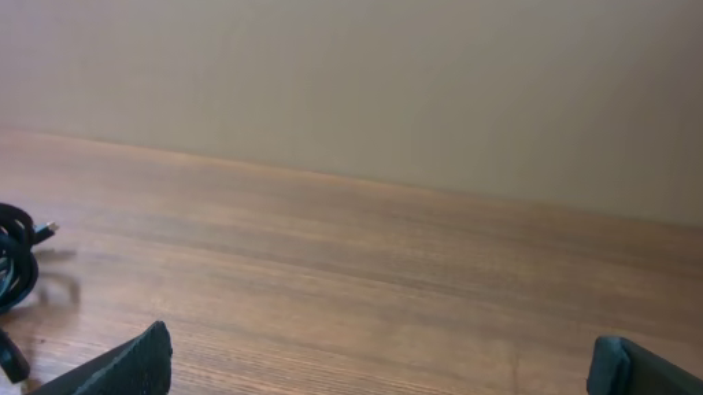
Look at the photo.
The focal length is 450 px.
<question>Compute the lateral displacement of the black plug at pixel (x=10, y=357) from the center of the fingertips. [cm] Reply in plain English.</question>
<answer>24.4 centimetres left, more or less.</answer>
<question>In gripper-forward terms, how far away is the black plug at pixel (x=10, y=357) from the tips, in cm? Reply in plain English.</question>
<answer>14.0 centimetres along the approach axis.</answer>
